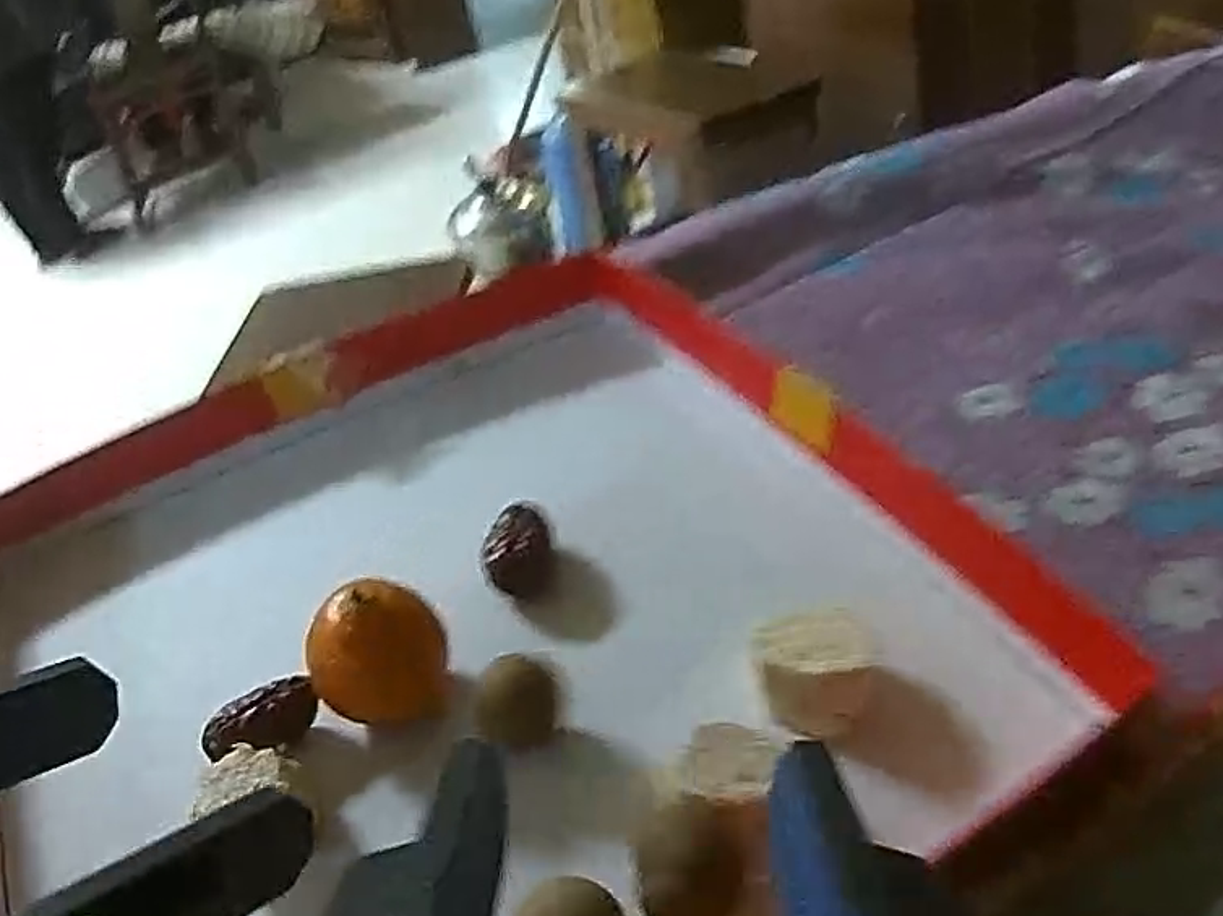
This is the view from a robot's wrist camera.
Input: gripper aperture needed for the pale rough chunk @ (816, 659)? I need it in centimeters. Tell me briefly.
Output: About 2.6 cm.
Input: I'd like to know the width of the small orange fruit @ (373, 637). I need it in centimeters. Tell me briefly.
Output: Looks like 3.3 cm.
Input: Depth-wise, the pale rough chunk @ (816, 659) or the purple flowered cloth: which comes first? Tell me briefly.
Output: Going with the pale rough chunk.
